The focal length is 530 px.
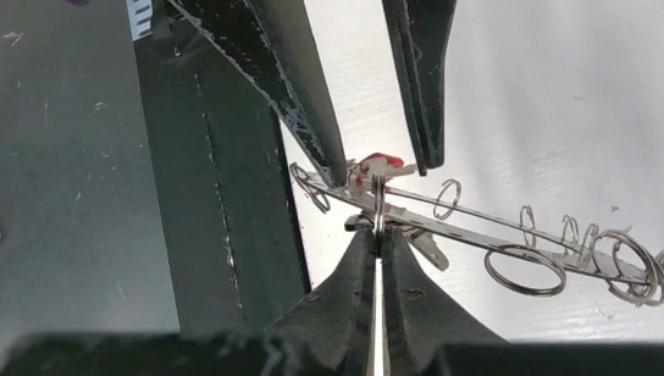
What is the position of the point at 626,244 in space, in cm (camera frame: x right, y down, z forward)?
(19.6, 3.8, 33.1)

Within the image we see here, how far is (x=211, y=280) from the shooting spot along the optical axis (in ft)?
1.538

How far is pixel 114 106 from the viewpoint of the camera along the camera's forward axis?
518 millimetres

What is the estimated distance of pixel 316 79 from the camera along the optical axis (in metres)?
0.148

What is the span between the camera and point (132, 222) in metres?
0.507

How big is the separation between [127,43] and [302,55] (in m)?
0.430

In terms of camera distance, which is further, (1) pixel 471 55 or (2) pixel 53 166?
(2) pixel 53 166

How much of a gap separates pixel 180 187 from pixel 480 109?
0.892 feet

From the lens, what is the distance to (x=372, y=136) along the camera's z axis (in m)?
0.407

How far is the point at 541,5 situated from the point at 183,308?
1.261ft

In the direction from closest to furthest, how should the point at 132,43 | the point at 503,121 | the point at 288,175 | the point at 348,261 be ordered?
the point at 348,261 → the point at 503,121 → the point at 288,175 → the point at 132,43

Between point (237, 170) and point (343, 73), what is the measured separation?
0.406ft

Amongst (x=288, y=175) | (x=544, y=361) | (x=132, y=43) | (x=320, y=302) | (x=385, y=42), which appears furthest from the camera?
(x=132, y=43)

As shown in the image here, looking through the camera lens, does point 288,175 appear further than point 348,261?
Yes

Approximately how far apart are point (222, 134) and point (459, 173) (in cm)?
20.9

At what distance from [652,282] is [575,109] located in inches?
4.93

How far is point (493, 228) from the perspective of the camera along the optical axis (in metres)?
0.368

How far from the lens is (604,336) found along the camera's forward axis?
33.7 centimetres

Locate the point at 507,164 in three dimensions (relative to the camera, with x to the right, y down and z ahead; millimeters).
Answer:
(125, -17, 364)

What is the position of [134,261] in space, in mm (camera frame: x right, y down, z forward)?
(-180, 68, 506)

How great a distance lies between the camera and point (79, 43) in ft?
1.767

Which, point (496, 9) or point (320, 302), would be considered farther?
point (496, 9)

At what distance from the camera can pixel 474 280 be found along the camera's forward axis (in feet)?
1.226
